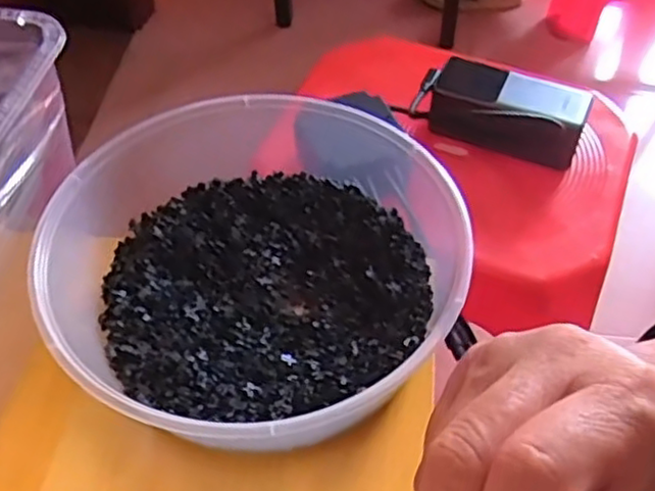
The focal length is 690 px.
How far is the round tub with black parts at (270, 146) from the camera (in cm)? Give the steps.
Endpoints: (26, 270), (471, 270)
Real size ≈ 28.4 cm
Size in pixels = 471 - 26 = 445 px
Distance = focal length * real size / size in pixels = 690 * 28.4 / 445 = 44.0 cm
